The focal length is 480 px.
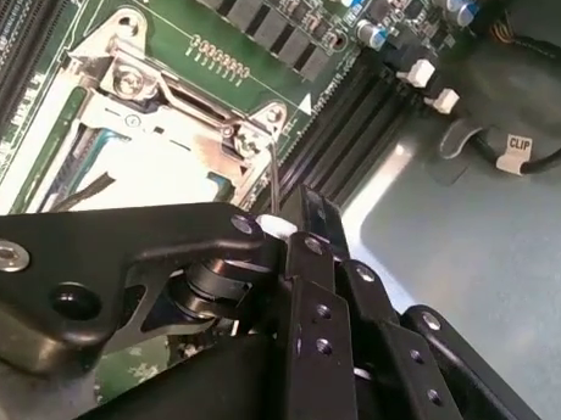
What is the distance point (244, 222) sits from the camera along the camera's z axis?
0.112 meters

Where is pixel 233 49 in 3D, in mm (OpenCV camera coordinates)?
(-14, -49, 149)

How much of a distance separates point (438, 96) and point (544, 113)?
0.121 feet

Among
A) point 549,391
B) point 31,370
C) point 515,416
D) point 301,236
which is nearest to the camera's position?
point 31,370

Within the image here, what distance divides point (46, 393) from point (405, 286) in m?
0.151

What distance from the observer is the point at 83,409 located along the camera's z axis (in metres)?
0.065

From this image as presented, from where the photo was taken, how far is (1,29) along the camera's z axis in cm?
11.9

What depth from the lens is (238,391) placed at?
7.2 cm

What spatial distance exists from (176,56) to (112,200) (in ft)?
0.158

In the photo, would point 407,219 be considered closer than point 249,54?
No

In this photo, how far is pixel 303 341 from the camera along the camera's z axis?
8.0cm

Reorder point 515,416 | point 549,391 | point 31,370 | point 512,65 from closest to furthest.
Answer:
1. point 31,370
2. point 515,416
3. point 549,391
4. point 512,65

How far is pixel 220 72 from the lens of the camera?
151 mm

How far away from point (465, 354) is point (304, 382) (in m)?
0.053

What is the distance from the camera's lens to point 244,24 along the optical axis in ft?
0.457

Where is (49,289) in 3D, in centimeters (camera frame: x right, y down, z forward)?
(-3.3, 1.1, 6.8)

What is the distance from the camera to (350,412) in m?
0.070

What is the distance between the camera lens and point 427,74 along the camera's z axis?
0.544 ft

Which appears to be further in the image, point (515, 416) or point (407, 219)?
point (407, 219)

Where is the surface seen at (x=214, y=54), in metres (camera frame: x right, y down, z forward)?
(-0.020, -0.047, 0.147)

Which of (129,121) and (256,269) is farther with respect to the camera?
(129,121)

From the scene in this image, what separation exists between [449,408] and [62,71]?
12.2 centimetres

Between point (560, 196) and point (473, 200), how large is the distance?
3.0 cm
